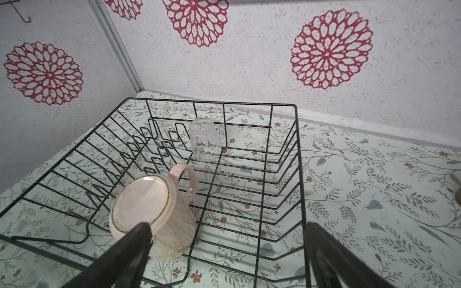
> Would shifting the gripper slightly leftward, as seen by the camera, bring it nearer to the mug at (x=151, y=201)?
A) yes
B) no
A
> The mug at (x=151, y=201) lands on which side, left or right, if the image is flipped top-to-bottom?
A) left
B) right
A
